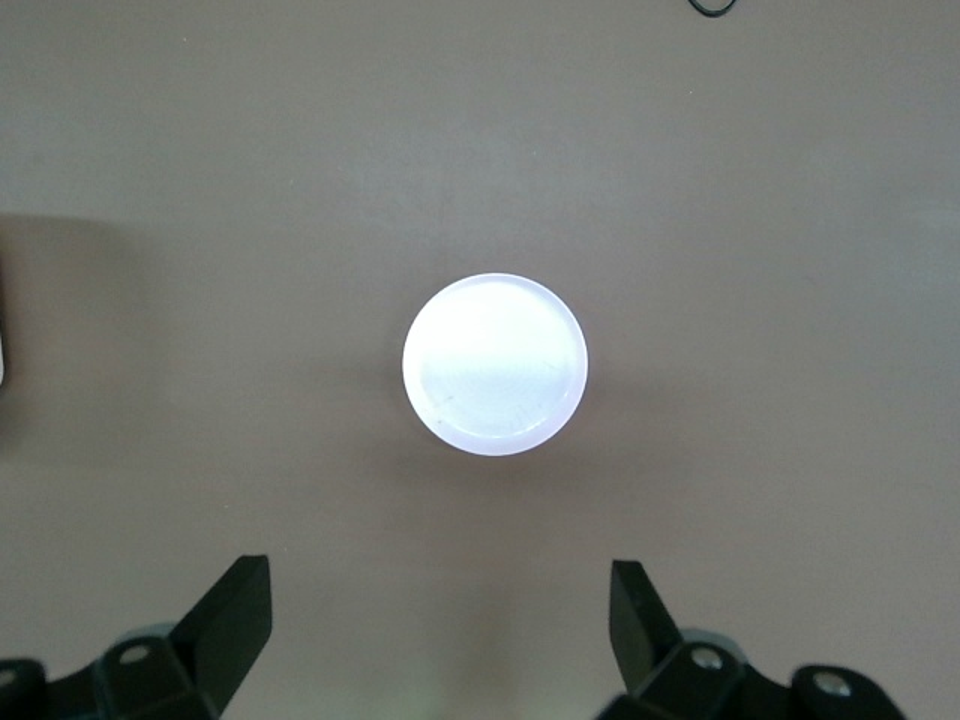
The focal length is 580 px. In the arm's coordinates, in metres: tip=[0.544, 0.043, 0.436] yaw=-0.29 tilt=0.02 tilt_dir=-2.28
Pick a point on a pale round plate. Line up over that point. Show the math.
Pale round plate: pixel (494, 365)
Where the gripper would land: (472, 362)
Error right in the picture ≈ 0.022 m
Error up in the picture ≈ -0.004 m
Picture right, in the arm's axes = (cos(yaw), sin(yaw)) = (cos(-0.29), sin(-0.29)) = (0.958, -0.286)
Picture up, in the arm's axes = (-sin(yaw), cos(yaw)) = (0.286, 0.958)
Move = error right × picture right + error up × picture up = 0.022 × (0.958, -0.286) + (-0.004) × (0.286, 0.958) = (0.020, -0.010) m
Target = tip + move = (0.544, 0.043) + (0.020, -0.010) = (0.564, 0.033) m
Distance to move = √(0.020² + (-0.010)²) = 0.022 m
Already lined up (within 0.02 m)? 0.022 ≥ 0.02, so no
